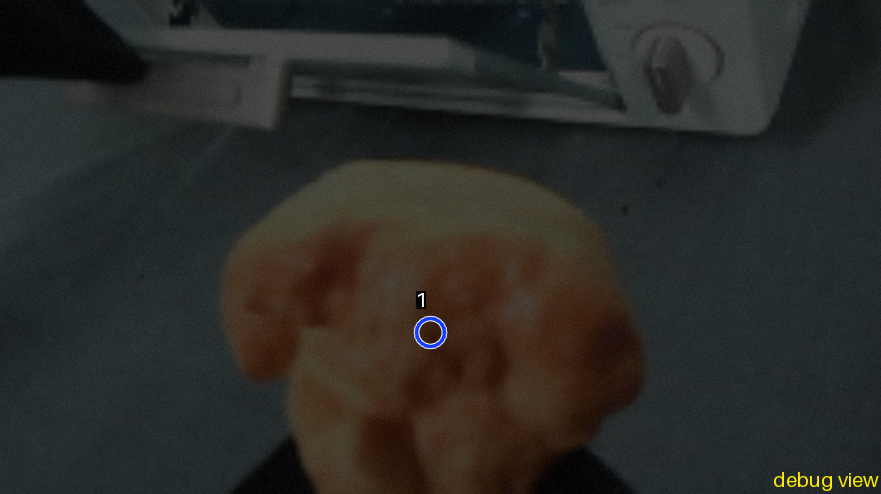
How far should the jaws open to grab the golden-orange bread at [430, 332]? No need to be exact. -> 4 centimetres
